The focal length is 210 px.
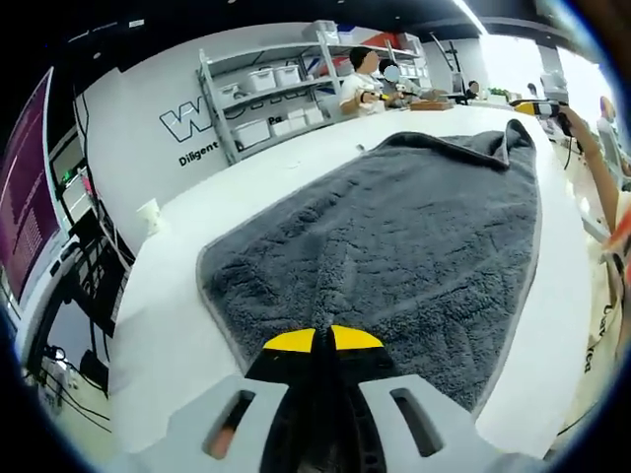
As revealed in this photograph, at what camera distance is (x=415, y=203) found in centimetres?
20.6

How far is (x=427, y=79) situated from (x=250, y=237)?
5448 millimetres

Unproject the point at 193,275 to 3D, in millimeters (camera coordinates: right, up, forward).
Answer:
(-153, -48, 219)

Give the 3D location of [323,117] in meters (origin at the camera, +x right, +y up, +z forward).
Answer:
(0.060, 1.602, 2.503)

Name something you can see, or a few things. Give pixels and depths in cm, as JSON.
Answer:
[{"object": "grey towel", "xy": [394, 246], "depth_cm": 16.5}, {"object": "white bench", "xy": [187, 266], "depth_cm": 24.1}]

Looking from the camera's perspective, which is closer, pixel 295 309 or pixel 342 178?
pixel 295 309

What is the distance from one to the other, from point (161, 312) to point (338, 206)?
0.804ft

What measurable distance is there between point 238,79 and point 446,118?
8.351 feet

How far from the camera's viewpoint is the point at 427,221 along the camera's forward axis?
0.179m

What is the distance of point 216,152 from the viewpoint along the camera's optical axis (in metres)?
2.217

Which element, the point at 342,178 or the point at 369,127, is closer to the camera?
the point at 342,178

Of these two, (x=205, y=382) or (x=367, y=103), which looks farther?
(x=367, y=103)

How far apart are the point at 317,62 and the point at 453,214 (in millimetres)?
3535

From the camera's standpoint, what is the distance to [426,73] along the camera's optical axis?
3212 millimetres

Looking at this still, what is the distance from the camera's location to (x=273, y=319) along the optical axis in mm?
135

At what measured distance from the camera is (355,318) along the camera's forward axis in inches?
4.76

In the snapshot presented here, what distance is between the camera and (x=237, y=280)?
17.6cm

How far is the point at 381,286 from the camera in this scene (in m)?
0.137
